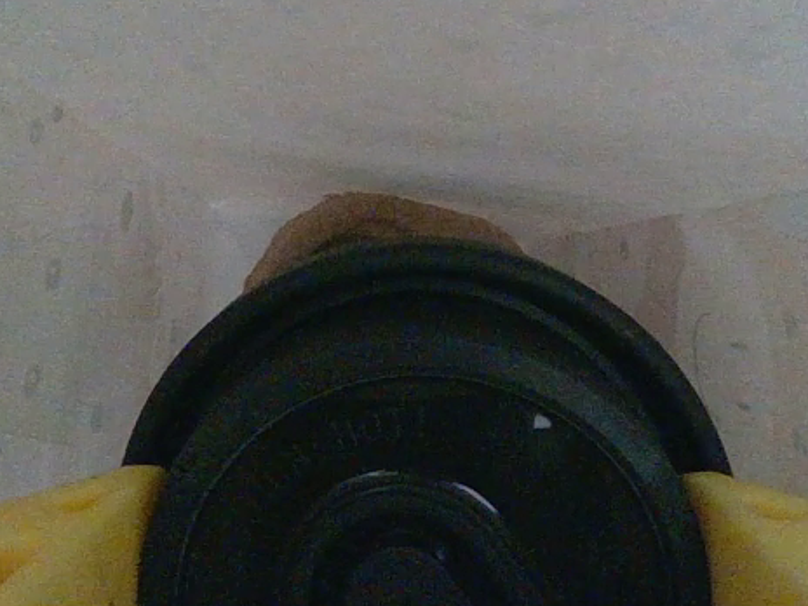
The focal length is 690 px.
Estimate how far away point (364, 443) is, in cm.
7.9
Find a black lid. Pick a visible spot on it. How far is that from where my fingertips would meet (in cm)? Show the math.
Where the fingertips would meet: pixel (424, 504), depth ≈ 9.4 cm
Black lid: pixel (424, 443), depth ≈ 7.9 cm
Ahead = object depth − fingertip depth = 7.9 − 9.4 = -1.5 cm
Right of the fingertips ≈ 0.0 cm
Down from the fingertips ≈ -1.2 cm
Straight-line distance = √(ahead² + right² + down²) = √((-1.5)² + 0.0² + (-1.2)²) = 1.9 cm
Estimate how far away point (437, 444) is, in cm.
7.9
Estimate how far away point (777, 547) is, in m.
0.07
